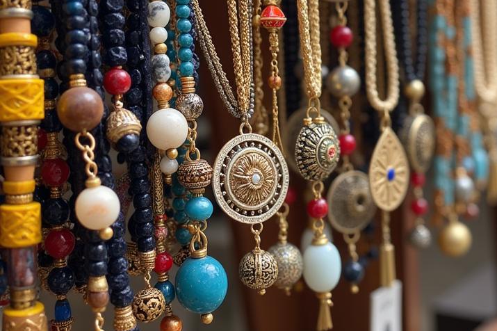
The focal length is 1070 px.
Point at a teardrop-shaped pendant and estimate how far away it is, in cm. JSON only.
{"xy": [388, 172], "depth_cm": 59.4}
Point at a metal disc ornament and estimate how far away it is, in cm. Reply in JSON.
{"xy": [249, 178], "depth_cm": 49.8}
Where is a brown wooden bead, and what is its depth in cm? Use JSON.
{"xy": [80, 108], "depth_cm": 43.4}
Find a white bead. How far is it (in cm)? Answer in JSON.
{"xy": [97, 207], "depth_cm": 43.8}
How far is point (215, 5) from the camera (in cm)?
62.6
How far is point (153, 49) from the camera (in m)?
0.483
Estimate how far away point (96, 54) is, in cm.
45.2
